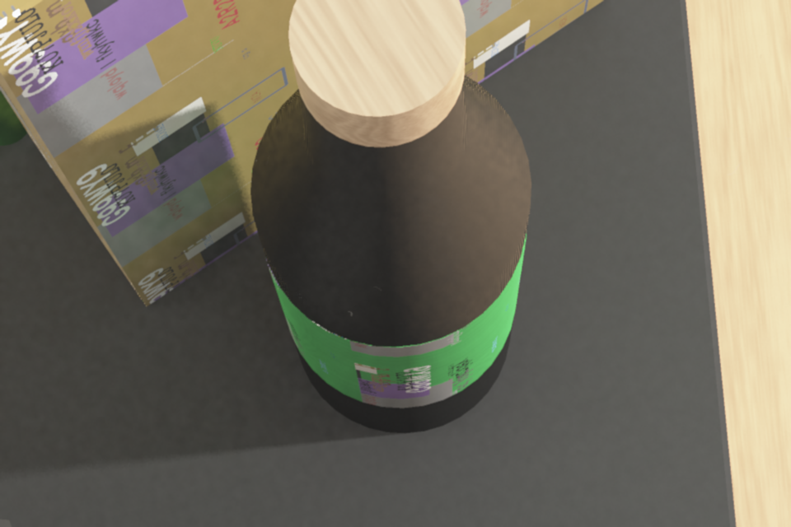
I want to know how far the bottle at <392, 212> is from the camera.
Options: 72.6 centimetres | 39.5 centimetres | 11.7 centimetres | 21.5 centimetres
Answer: 39.5 centimetres
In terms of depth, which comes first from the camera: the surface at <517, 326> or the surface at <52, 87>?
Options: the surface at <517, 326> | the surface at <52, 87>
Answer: the surface at <52, 87>
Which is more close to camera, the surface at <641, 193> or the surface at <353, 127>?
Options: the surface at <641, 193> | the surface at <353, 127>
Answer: the surface at <353, 127>
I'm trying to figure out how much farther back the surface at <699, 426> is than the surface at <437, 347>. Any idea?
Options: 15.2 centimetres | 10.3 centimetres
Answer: 10.3 centimetres
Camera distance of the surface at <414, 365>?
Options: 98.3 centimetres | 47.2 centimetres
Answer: 47.2 centimetres
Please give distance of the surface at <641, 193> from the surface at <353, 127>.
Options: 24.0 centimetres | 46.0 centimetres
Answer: 24.0 centimetres
